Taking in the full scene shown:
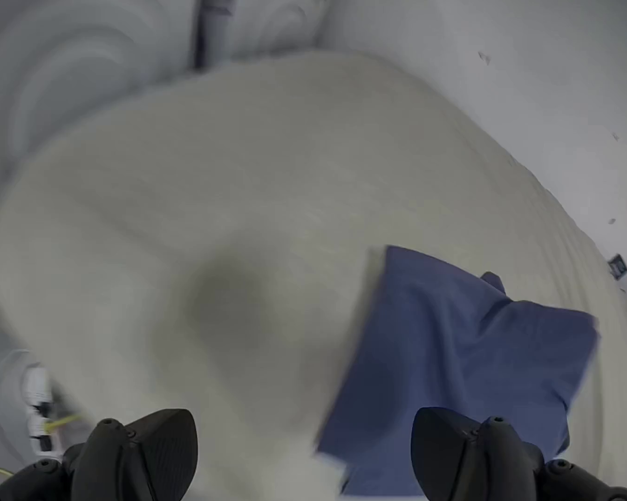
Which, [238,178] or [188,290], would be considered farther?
[238,178]

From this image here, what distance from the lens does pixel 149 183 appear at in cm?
19.3

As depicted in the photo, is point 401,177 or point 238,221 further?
point 401,177

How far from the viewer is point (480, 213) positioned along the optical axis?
351 millimetres

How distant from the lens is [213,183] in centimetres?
21.2

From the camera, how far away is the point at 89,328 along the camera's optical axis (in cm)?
12.7

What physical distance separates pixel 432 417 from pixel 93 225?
0.25m

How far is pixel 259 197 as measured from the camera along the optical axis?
0.22m

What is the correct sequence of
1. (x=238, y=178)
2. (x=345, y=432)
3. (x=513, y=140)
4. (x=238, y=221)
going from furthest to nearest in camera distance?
(x=513, y=140) > (x=238, y=178) > (x=238, y=221) > (x=345, y=432)

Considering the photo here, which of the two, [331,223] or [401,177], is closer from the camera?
[331,223]

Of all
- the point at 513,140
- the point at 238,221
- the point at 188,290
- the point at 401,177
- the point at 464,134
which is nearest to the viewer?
the point at 188,290

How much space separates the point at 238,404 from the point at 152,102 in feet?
1.12

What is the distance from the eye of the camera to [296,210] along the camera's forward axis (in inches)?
8.85

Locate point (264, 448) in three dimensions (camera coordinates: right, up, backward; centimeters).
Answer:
(-3.0, -12.0, -12.8)

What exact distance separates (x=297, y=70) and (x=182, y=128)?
306mm

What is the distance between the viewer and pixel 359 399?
15.5cm

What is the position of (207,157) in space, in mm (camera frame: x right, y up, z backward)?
(-97, 90, -227)

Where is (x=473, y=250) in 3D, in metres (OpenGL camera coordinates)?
(0.196, 0.006, -0.289)

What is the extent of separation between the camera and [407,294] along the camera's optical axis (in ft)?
0.67

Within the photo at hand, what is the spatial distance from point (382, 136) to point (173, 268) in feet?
1.10

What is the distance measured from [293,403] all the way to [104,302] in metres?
0.14

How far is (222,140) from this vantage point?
24.6 cm

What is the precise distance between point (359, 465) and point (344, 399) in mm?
49
